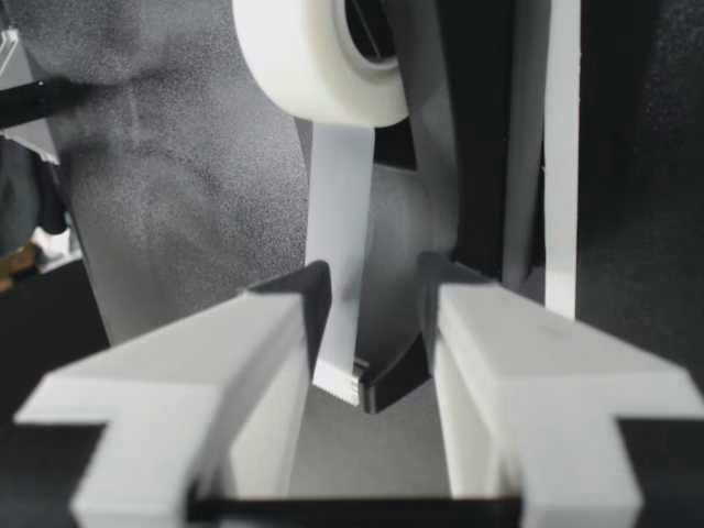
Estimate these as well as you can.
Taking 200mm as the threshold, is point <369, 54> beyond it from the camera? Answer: no
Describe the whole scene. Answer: A roll of whitish tape sits in a black holder near the top, with a strip of it running down to a jagged-cut end. Two white gripper fingers with dark tips come in from the bottom on either side of the strip. The surface behind is dark grey, and a few blurry items are visible at the left edge.
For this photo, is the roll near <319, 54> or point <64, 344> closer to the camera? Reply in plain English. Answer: The roll near <319, 54>, I think.
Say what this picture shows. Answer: A gripper with white and black fingers is reaching towards the end of a strip of white tape that hangs from a roll on a black holder.
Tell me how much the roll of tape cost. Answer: The photo doesn't show what the tape cost, so I can't tell.
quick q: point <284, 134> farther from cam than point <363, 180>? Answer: yes
